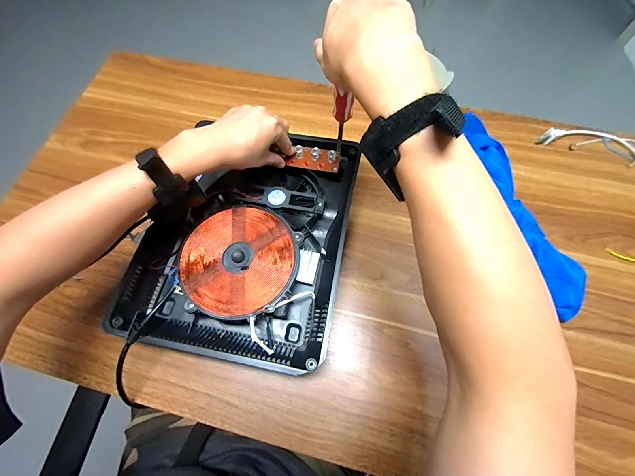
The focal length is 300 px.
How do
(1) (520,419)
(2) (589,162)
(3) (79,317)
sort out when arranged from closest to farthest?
(1) (520,419) → (3) (79,317) → (2) (589,162)

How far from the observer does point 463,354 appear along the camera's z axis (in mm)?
189

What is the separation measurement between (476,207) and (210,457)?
503 mm

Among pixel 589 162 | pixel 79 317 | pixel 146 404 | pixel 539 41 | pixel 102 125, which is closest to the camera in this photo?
pixel 146 404

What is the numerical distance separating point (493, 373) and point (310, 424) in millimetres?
271

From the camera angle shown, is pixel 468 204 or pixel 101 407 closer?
pixel 468 204

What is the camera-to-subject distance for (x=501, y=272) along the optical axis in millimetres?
177

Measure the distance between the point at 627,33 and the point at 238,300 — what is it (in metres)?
2.593

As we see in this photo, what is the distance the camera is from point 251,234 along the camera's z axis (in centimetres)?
41.5

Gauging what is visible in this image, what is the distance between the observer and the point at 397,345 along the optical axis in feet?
1.312

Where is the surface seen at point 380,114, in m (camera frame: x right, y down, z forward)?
(0.044, -0.086, 0.210)

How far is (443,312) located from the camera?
0.203 m

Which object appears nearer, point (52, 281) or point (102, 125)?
point (52, 281)

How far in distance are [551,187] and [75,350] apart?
0.759 metres

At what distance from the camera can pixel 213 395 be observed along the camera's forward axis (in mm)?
386

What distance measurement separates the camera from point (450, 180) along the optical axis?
0.617 feet

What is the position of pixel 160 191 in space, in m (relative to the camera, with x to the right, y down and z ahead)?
(-0.169, -0.050, 0.324)

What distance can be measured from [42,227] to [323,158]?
343mm

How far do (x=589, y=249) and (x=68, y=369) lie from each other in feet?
2.491

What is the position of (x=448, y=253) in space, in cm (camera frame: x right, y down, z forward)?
(8.3, 1.0, 19.1)

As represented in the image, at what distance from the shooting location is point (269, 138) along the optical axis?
0.378 metres

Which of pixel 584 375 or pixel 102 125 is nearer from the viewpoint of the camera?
pixel 584 375

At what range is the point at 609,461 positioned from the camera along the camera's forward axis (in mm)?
348
